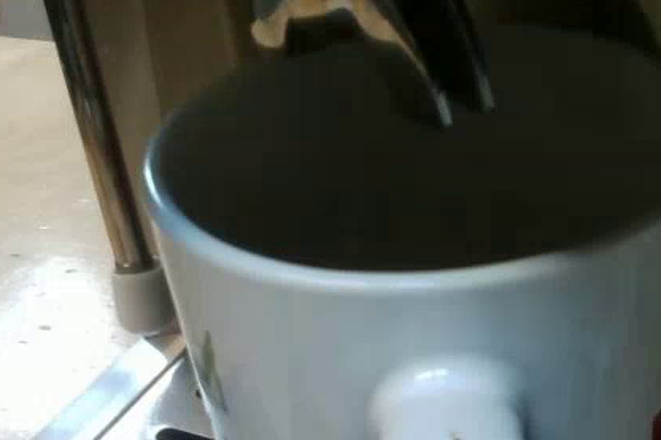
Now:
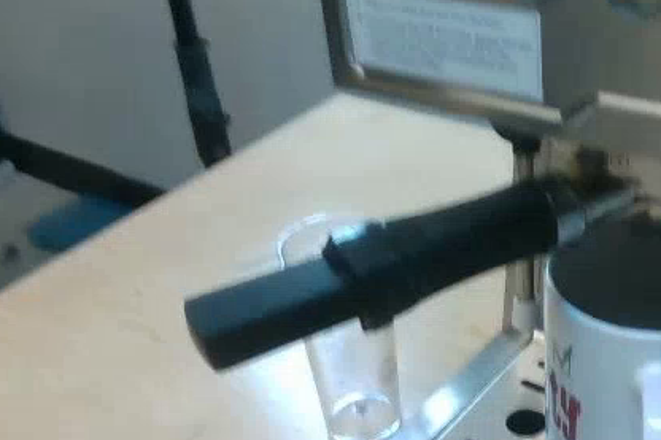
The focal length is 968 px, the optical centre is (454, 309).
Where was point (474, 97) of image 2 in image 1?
out of view
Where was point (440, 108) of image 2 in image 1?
out of view
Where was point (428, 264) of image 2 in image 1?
out of view
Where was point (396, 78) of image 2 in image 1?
out of view
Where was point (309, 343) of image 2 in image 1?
out of view
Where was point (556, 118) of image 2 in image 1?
out of view
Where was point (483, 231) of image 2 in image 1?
out of view
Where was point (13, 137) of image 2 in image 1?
out of view
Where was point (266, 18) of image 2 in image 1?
out of view
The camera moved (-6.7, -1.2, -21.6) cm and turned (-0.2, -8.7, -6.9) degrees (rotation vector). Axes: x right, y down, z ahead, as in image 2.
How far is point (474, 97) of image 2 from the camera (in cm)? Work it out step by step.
Match in image 1: out of view, so can't triangulate
Depth ≈ 29.0 cm
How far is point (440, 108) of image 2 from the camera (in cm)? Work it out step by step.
Match in image 1: out of view, so can't triangulate
Depth ≈ 30.0 cm
